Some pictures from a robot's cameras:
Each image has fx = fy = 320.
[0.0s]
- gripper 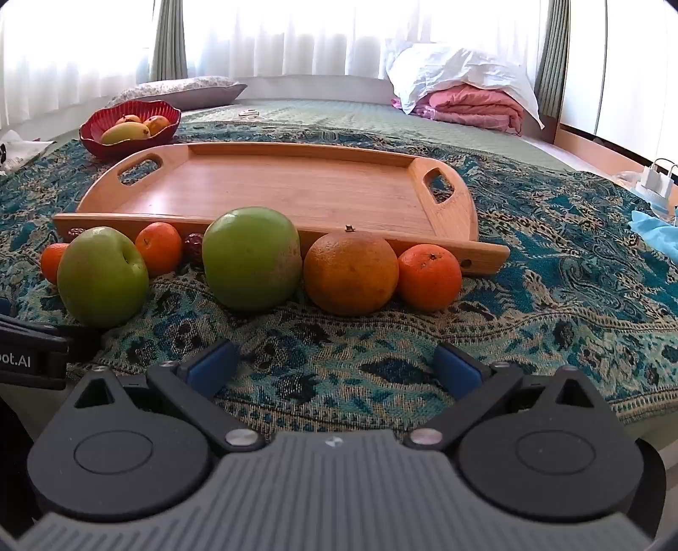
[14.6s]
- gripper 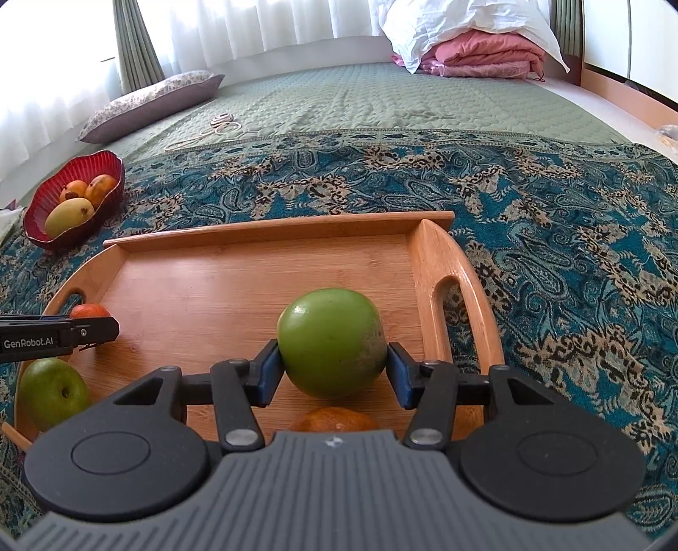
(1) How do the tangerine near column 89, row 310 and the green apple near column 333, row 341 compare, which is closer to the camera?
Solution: the green apple
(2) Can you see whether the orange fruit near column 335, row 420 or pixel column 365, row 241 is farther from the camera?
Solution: pixel column 365, row 241
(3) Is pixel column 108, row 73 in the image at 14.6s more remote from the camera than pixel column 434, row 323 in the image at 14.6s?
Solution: yep
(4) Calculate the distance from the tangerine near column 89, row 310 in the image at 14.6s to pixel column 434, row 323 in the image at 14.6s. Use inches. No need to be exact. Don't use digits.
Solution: ten inches
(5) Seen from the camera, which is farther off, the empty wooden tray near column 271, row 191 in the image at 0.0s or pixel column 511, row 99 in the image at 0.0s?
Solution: pixel column 511, row 99 in the image at 0.0s
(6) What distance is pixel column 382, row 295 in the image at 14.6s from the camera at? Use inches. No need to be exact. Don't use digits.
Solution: nine inches
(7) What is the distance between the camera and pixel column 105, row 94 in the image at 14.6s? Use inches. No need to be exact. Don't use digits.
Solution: forty-three inches
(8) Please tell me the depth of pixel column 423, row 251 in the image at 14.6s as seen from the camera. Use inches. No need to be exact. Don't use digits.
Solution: nine inches
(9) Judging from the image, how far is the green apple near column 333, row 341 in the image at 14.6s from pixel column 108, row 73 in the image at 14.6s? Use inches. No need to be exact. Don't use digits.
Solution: seventy-three inches
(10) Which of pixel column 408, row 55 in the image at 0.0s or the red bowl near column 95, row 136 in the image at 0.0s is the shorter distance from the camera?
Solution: the red bowl near column 95, row 136 in the image at 0.0s
